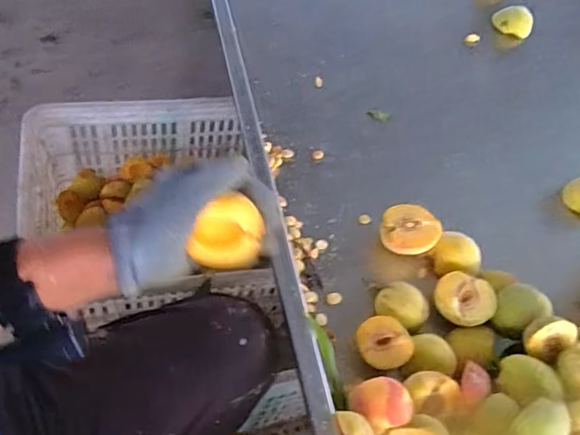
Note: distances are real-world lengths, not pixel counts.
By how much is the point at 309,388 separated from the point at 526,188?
1.498 feet

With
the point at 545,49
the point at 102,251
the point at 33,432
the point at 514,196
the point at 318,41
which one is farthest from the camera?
the point at 545,49

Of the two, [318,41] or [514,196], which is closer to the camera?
[514,196]

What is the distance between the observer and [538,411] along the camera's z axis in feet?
1.584

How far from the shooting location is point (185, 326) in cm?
48.2

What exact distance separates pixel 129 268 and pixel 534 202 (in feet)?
1.930

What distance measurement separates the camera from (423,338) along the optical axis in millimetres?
564

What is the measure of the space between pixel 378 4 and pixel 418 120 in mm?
289

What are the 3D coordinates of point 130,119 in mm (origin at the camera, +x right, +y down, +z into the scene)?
(-281, -171, 882)

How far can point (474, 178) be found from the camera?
2.462 ft

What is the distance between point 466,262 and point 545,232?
17.7 centimetres

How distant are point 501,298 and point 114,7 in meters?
1.355

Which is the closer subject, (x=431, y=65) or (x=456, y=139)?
(x=456, y=139)

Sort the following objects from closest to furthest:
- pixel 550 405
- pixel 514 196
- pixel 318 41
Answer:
pixel 550 405 < pixel 514 196 < pixel 318 41

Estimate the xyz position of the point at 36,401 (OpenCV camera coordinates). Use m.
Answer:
(-0.220, 0.160, 0.421)

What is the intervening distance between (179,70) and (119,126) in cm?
47.7

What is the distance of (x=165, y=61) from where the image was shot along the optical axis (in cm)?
132.9

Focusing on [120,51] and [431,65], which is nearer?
[431,65]

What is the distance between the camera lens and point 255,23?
2.762 feet

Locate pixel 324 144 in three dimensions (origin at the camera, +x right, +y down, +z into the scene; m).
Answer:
(0.043, -0.099, 0.725)

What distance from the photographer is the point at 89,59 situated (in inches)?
51.13

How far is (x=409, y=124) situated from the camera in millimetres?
773

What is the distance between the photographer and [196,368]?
47.0cm
